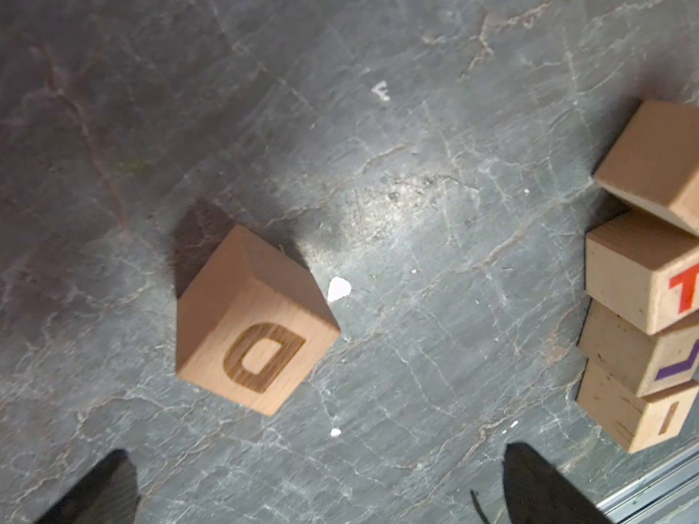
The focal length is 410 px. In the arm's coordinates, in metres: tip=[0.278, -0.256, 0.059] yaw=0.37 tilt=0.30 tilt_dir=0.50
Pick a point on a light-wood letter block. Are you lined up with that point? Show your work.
Light-wood letter block: at (257, 323)
Going straight down, the gripper lands at: (279, 338)
Gap right in the image ~ -0.010 m
Gap up in the image ~ 0.030 m
Image right, in the arm's axes = (cos(yaw), sin(yaw)) = (cos(0.37), sin(0.37)) = (0.932, 0.362)
Image up, in the arm's axes = (-sin(yaw), cos(yaw)) = (-0.362, 0.932)
Move = gap right * image right + gap up * image up = -0.010 * (0.932, 0.362) + 0.030 * (-0.362, 0.932) = (-0.020, 0.024) m
Target = tip + move = (0.278, -0.256) + (-0.020, 0.024) = (0.258, -0.232) m
Distance to move = sqrt((-0.020)**2 + 0.024**2) = 0.031 m
Lined up (within 0.02 m)? 0.031 >= 0.02, so no
